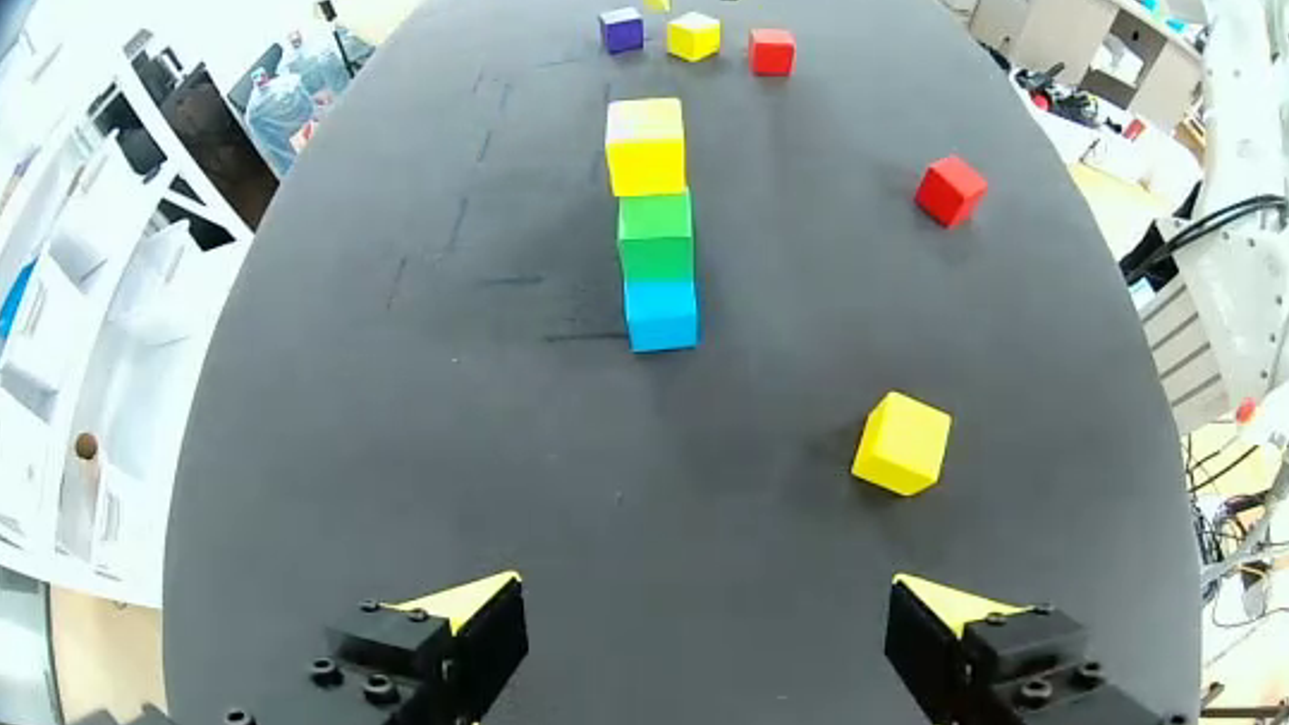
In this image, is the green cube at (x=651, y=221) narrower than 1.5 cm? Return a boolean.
false

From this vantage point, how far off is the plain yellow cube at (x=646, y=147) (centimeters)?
~17.4 cm

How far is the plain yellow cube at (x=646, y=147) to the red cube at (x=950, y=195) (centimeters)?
~19.0 cm

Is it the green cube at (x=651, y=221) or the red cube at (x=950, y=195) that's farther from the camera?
the red cube

